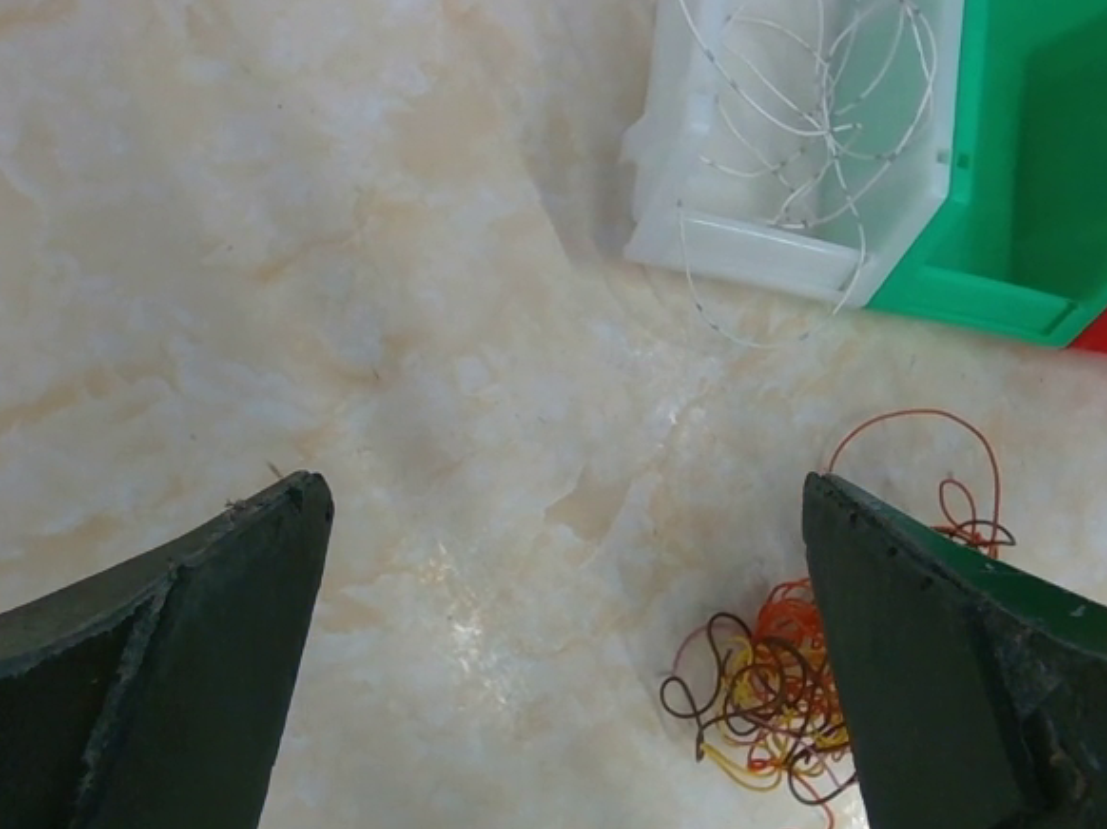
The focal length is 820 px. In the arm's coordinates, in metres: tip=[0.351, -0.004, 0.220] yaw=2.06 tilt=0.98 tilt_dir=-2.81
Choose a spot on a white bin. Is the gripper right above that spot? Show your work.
White bin: pixel (771, 187)
Going straight down, the gripper lands at: (450, 481)
Offset right in the picture: about 0.154 m
Offset up in the picture: about 0.145 m
Picture right, in the arm's axes = (cos(yaw), sin(yaw)) = (cos(2.06), sin(2.06)) = (-0.470, 0.883)
Picture up, in the arm's axes = (-sin(yaw), cos(yaw)) = (-0.883, -0.470)
Move = offset right * picture right + offset up * picture up = 0.154 * (-0.470, 0.883) + 0.145 * (-0.883, -0.470) = (-0.200, 0.068) m
New position = tip + move = (0.351, -0.004) + (-0.200, 0.068) = (0.151, 0.064) m
Distance to move = sqrt((-0.200)^2 + 0.068^2) = 0.211 m
Lined up (within 0.02 m)? 0.211 >= 0.02, so no
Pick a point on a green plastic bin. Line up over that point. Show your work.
Green plastic bin: pixel (1045, 234)
Going straight down, the gripper lands at: (450, 481)
Offset right in the picture: about 0.304 m
Offset up in the picture: about 0.128 m
Picture right, in the arm's axes = (cos(yaw), sin(yaw)) = (cos(2.06), sin(2.06)) = (-0.470, 0.883)
Picture up, in the arm's axes = (-sin(yaw), cos(yaw)) = (-0.883, -0.470)
Move = offset right * picture right + offset up * picture up = 0.304 * (-0.470, 0.883) + 0.128 * (-0.883, -0.470) = (-0.256, 0.208) m
New position = tip + move = (0.351, -0.004) + (-0.256, 0.208) = (0.095, 0.204) m
Distance to move = sqrt((-0.256)^2 + 0.208^2) = 0.330 m
Lined up to begin with (within 0.02 m)? 0.330 >= 0.02, so no
